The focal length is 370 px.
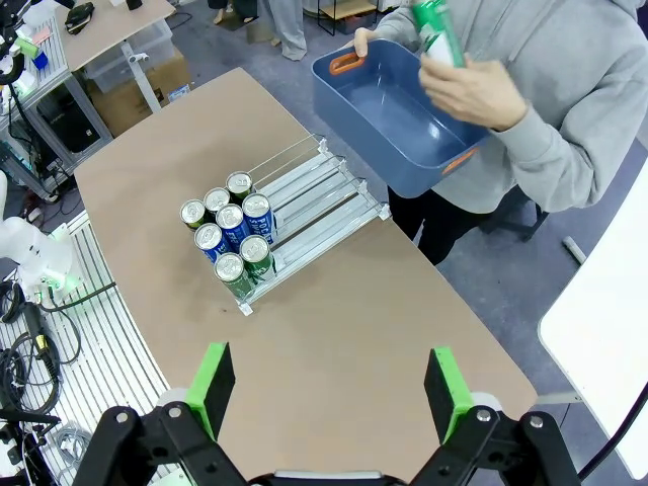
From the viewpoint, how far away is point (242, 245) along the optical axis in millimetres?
628

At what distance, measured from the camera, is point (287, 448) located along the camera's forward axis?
0.625 m

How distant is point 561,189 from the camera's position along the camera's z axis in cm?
48.1

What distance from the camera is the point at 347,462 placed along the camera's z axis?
2.014 feet

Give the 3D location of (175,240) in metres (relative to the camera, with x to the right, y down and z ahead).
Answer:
(-0.336, -0.026, 0.786)

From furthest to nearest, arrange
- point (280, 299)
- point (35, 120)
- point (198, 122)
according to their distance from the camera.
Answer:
point (35, 120), point (198, 122), point (280, 299)

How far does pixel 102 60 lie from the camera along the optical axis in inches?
58.83

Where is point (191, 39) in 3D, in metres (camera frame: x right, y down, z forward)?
(-1.022, -1.650, 2.378)

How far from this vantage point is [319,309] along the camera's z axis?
2.388ft

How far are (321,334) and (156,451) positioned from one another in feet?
2.073

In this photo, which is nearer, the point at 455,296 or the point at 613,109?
the point at 613,109

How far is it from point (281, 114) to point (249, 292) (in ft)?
1.631

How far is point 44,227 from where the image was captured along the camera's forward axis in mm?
1739

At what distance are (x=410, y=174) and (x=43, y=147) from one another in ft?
7.187

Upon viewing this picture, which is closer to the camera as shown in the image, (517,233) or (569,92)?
(569,92)

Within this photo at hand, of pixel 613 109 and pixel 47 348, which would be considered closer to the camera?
pixel 613 109

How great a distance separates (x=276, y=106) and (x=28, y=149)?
1.906 meters

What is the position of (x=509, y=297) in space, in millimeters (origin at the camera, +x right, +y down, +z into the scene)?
(942, 228, 1668)

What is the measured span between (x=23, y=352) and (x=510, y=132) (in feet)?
4.229

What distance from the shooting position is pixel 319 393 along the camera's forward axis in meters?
0.666

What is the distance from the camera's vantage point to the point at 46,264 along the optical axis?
791 millimetres

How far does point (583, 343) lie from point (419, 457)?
0.474m

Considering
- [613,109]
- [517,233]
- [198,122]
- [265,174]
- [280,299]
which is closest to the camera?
[613,109]
